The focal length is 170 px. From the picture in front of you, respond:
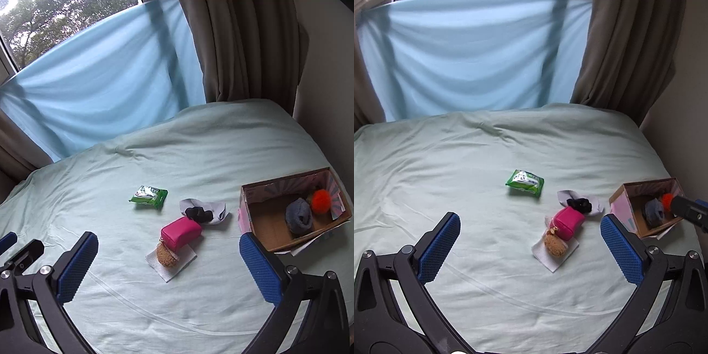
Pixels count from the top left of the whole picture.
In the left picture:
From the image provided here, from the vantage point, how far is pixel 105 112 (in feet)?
2.956

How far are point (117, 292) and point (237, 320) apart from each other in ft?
1.115

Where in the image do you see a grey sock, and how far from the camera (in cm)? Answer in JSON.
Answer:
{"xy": [299, 219], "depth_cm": 32.1}

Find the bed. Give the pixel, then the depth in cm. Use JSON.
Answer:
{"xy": [222, 141], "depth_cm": 61.6}

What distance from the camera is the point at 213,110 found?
0.678 metres

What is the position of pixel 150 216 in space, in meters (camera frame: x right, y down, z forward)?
(-0.082, 0.122, 0.511)

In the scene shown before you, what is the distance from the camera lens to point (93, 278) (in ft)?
1.345

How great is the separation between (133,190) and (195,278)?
1.202 feet

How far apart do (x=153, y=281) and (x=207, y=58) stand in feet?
2.730

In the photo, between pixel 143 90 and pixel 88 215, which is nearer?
pixel 88 215

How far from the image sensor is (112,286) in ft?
1.281

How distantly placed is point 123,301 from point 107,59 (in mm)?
1041

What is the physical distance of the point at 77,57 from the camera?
594mm

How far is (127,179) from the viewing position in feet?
2.036

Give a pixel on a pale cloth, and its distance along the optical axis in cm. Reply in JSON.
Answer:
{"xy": [219, 212], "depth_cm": 45.8}

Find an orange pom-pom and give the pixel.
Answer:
[321,201]

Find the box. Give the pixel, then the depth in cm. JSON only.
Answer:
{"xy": [262, 231], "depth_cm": 39.5}

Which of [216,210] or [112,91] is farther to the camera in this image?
[112,91]

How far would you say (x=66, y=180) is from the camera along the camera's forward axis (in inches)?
28.08

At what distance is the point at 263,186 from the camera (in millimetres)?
384

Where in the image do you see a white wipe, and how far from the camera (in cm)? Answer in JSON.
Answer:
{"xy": [166, 274], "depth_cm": 39.3}

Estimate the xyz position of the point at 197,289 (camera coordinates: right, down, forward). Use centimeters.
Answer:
(5.6, 28.6, 35.3)

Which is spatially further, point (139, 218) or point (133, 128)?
point (133, 128)
